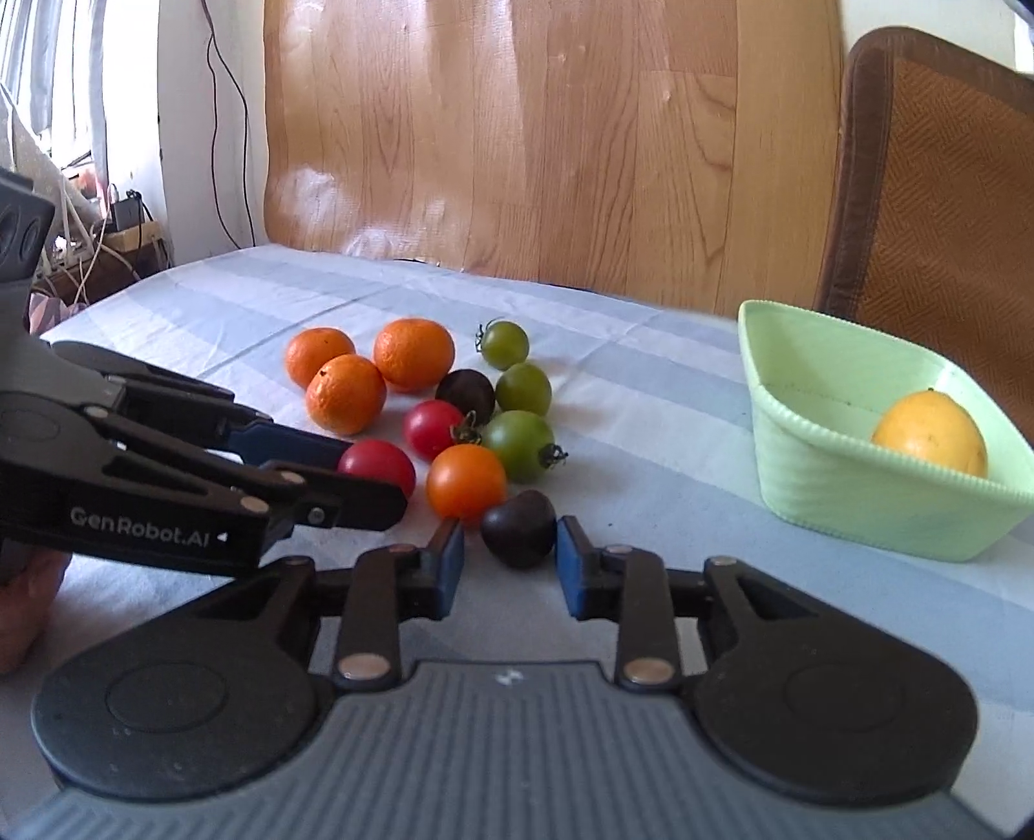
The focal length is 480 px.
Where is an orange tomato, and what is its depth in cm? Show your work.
Pixel: (466, 482)
Opposite edges: (433, 510), (497, 455)
Size in pixels = sqrt((497 - 433)^2 + (510 - 455)^2) = 84 px
Actual size: about 3.1 cm
Distance = focal length * actual size / size in pixels = 480 * 3.1 / 84 = 17.7 cm
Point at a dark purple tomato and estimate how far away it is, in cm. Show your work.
Pixel: (518, 527)
Opposite edges: (491, 552), (555, 512)
Size in pixels = sqrt((555 - 491)^2 + (552 - 512)^2) = 75 px
Actual size: about 2.5 cm
Distance = focal length * actual size / size in pixels = 480 * 2.5 / 75 = 16.0 cm
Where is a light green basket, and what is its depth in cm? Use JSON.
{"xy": [807, 466], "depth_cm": 15.0}
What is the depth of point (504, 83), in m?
0.397
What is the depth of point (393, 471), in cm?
17.3
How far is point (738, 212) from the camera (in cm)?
35.0
